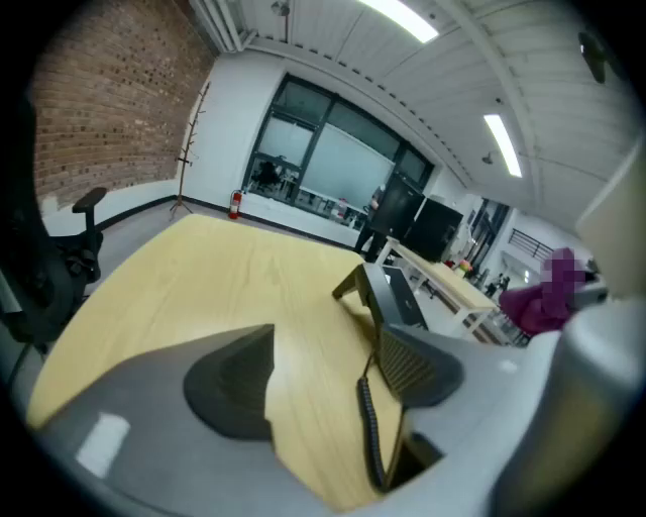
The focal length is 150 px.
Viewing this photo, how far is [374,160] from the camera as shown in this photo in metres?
2.482

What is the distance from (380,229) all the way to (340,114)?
2325mm

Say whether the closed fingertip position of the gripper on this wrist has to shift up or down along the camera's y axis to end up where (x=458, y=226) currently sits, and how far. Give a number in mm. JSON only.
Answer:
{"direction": "up", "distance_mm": 257}

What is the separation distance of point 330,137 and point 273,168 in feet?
3.547

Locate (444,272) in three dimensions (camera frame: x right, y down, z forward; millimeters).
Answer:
(974, 148, 1040)

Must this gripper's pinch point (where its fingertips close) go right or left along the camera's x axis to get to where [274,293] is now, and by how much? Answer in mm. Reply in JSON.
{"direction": "left", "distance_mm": 89}

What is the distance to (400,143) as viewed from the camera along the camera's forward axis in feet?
7.953

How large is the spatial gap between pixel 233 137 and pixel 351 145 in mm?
1880

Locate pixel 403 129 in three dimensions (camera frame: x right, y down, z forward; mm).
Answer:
(1400, -2203, 2069)

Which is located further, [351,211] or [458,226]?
[351,211]

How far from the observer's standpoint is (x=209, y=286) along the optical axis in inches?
7.24

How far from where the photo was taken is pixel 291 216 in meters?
2.388

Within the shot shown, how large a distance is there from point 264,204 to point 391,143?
8.438 ft

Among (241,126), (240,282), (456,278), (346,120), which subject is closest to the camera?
(240,282)

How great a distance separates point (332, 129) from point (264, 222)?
191.3cm

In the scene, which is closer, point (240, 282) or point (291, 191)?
point (240, 282)

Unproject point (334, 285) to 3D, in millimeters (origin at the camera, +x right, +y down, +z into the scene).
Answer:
(23, 70, 332)

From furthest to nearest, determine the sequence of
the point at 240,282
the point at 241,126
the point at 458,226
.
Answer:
1. the point at 241,126
2. the point at 458,226
3. the point at 240,282

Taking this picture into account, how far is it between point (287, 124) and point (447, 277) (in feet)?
9.262

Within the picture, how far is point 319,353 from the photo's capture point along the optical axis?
172mm

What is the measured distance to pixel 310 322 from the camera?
0.214 metres

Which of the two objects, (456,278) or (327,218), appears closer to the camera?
(456,278)

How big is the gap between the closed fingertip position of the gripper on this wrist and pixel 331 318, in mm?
139

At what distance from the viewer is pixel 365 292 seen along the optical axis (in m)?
0.225

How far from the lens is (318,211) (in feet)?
8.962

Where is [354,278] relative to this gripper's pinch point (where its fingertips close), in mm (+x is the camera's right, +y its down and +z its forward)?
(43, -13, 137)

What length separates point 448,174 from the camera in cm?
248.5
